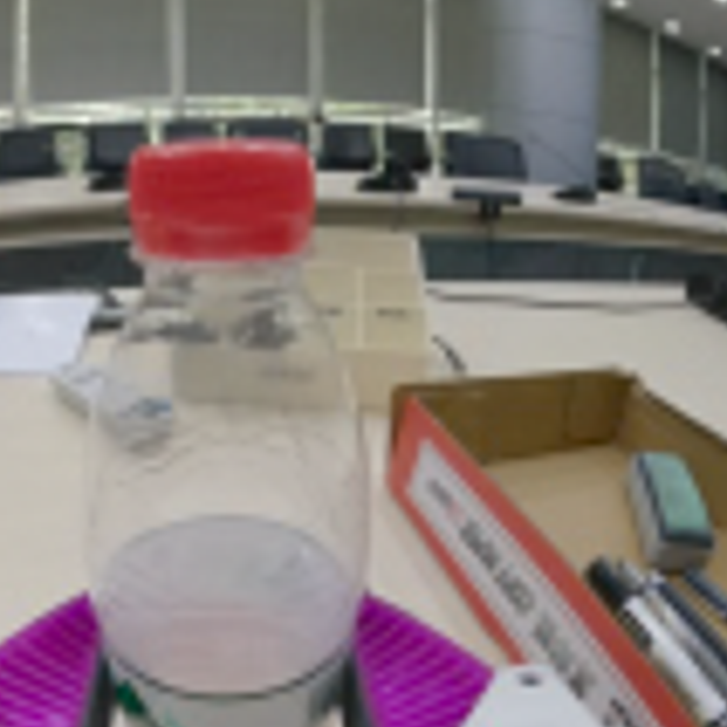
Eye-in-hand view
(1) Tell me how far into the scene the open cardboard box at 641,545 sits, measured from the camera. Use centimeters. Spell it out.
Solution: thirty-six centimetres
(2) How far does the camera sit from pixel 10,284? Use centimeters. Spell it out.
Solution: one hundred sixty-nine centimetres
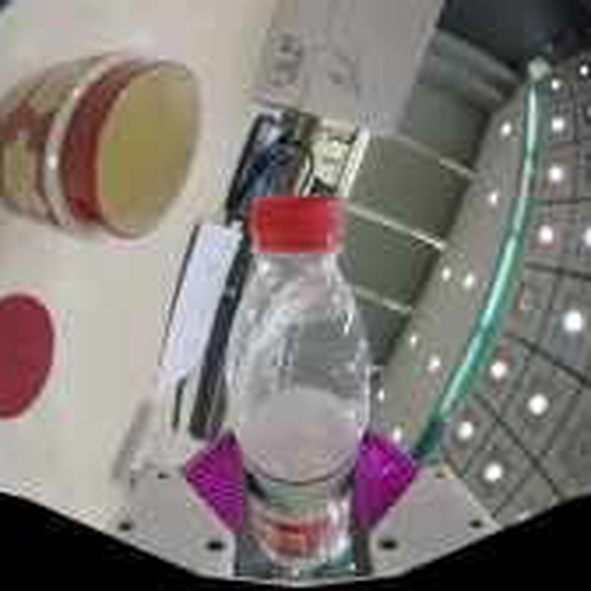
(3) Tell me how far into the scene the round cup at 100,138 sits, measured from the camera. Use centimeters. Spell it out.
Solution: seven centimetres
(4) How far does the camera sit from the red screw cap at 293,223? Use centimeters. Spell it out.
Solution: nine centimetres
